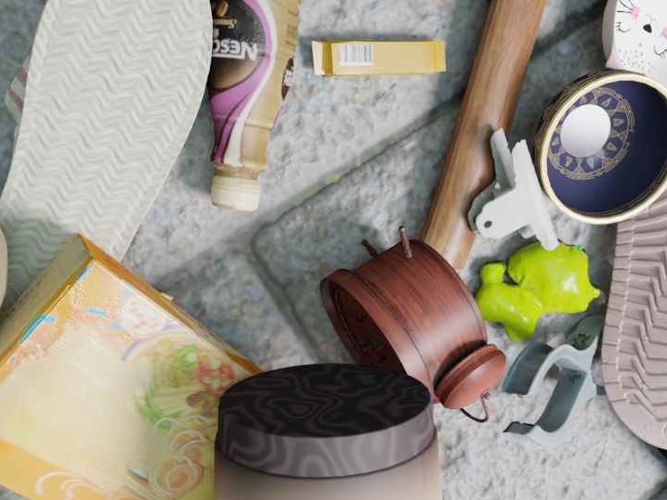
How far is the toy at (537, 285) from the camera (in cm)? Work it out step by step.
Edges: (479, 311), (588, 261)
Physical size ≈ 9.6 cm
Apparent size = √((588 − 479)² + (311 − 261)²) = 120 px
Focal length ≈ 850 px
Depth = focal length × physical size / apparent size = 850 × 9.6 / 120 = 68.0 cm
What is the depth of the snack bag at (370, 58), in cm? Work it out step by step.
Edges: (312, 58), (445, 58)
Physical size ≈ 9.6 cm
Apparent size = 445 − 312 = 133 px
Depth = focal length × physical size / apparent size = 850 × 9.6 / 133 = 61.4 cm
